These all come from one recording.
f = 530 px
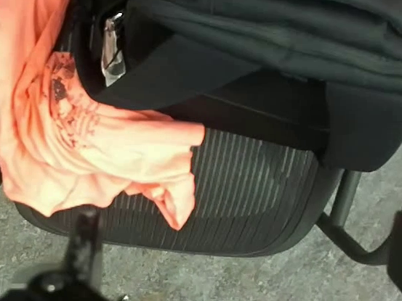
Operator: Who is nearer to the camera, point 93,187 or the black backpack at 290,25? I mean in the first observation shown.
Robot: The black backpack at 290,25.
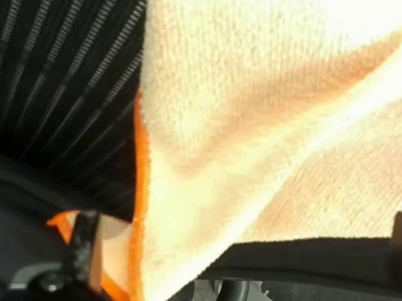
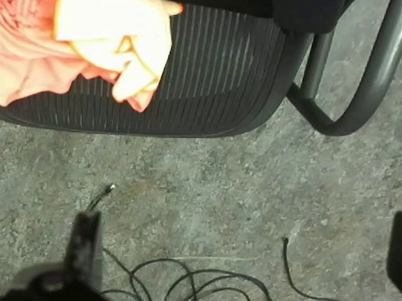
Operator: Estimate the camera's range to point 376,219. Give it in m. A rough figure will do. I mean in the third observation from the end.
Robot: 1.46 metres.
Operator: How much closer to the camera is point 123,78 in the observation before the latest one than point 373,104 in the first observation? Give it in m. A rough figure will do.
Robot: 0.24 metres.
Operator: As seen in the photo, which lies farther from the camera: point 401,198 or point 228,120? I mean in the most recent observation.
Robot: Point 401,198.
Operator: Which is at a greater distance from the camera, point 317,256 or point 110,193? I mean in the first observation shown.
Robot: Point 317,256.
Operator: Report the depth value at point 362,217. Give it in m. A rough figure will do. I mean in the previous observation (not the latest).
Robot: 0.23 metres.
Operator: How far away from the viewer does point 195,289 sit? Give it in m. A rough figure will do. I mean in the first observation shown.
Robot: 1.48 metres.
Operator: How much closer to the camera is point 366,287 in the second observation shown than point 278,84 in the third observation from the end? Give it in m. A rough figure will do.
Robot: 0.26 metres.
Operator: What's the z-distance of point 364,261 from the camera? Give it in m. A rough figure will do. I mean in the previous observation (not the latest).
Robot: 0.30 metres.
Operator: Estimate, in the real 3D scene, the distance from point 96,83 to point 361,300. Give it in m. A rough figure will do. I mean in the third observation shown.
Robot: 1.32 metres.
